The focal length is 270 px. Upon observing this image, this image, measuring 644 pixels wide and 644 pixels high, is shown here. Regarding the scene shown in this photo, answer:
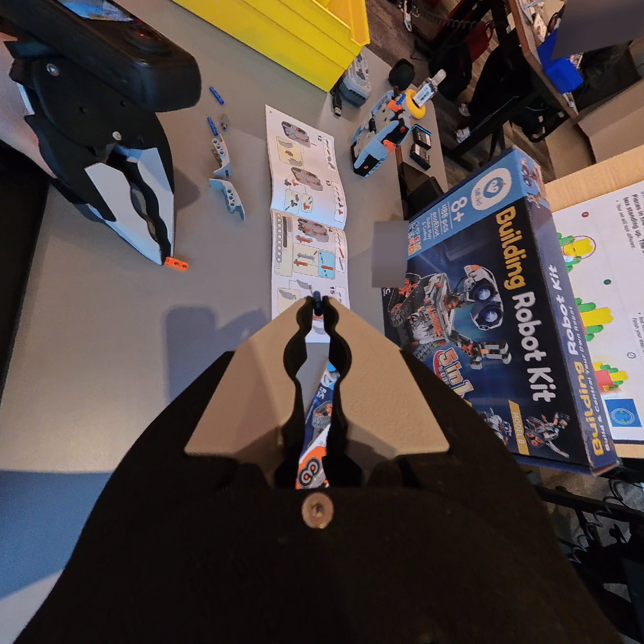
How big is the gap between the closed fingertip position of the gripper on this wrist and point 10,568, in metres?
0.293

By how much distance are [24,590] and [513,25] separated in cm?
280.4

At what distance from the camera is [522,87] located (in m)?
1.871

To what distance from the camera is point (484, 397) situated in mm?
288

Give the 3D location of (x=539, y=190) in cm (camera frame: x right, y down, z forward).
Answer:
(23.9, -14.5, 29.7)

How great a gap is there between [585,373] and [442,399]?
0.878 ft

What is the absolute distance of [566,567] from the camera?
0.047m

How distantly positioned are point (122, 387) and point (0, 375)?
0.254 ft

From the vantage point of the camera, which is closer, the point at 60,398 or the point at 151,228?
the point at 60,398

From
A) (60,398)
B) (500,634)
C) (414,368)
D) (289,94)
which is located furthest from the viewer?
(289,94)

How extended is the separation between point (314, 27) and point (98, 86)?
0.372 m

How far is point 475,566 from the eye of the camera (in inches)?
1.71

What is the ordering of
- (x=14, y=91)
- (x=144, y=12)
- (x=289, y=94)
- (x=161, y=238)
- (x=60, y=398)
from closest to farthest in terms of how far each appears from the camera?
(x=14, y=91), (x=60, y=398), (x=161, y=238), (x=144, y=12), (x=289, y=94)

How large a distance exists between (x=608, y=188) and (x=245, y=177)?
45.0 centimetres

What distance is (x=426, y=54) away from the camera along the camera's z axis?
2454 mm

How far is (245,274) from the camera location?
336mm

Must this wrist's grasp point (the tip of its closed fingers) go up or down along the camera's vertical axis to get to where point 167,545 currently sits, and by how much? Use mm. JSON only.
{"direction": "down", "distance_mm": 51}

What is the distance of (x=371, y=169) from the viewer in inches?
19.06

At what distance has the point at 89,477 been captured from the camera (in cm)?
22.5

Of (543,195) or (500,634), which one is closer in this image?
(500,634)

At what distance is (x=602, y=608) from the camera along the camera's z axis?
136.6 centimetres

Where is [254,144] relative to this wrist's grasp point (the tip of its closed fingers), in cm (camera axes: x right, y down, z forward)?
(-9.5, -24.1, 23.4)

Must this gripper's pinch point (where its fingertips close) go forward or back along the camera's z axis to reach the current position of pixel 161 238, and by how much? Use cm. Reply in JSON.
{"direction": "forward", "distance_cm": 12.0}

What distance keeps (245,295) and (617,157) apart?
1.541 feet

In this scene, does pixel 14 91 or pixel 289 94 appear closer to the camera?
pixel 14 91

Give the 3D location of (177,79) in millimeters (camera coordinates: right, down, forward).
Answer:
(-80, -135, 150)

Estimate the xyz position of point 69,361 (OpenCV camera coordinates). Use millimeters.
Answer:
(-218, 34, 234)
